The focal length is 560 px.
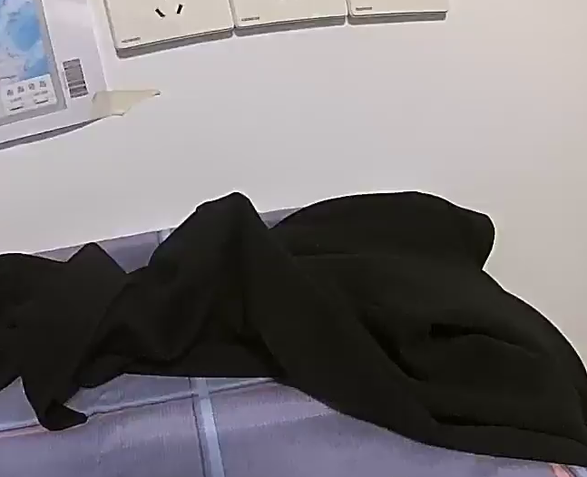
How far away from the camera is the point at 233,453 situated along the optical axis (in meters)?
0.239

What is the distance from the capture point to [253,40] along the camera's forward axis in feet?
1.213

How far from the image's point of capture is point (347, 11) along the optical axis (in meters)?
0.375

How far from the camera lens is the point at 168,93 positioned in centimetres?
36.7

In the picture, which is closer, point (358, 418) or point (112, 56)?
point (358, 418)

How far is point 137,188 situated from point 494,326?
0.247m

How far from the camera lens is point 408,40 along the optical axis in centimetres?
38.8

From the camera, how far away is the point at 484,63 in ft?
1.317

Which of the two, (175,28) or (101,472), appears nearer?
(101,472)

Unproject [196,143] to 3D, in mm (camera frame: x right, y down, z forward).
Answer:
(-64, -65, 378)

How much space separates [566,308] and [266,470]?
350 mm

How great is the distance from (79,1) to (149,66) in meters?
0.068

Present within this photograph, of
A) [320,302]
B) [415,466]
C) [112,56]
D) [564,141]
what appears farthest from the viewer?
[564,141]

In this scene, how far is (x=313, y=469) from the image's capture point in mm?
228

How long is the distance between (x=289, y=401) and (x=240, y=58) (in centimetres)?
22.8

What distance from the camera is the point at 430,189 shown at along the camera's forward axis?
41.3cm

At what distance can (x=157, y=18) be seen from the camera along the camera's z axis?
35.4cm

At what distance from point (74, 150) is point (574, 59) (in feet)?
1.323

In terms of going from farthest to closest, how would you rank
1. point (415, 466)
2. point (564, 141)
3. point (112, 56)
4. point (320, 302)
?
point (564, 141), point (112, 56), point (320, 302), point (415, 466)

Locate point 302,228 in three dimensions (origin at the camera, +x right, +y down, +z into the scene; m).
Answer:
(0.006, -0.007, 0.353)

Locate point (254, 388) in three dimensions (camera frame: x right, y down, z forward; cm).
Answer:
(-1.9, 7.6, 28.0)

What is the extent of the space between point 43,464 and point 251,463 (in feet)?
0.333

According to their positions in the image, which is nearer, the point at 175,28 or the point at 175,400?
the point at 175,400
